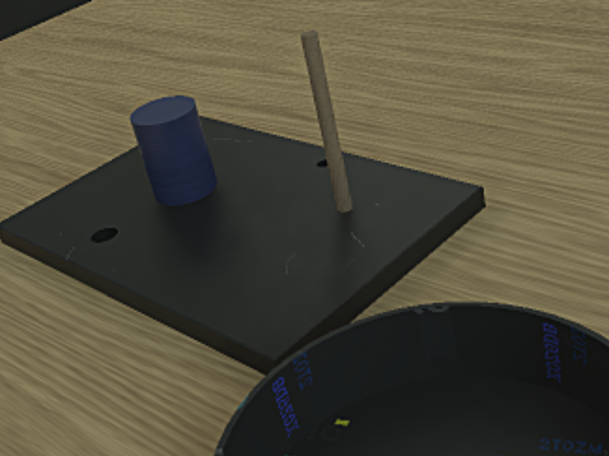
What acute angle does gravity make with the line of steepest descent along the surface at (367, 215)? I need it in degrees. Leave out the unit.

90

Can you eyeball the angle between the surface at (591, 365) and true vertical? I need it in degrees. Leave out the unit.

2

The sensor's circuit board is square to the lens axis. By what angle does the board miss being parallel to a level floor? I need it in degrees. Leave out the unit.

59

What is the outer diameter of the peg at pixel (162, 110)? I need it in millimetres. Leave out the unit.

25

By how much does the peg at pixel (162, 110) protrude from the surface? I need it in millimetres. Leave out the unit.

34

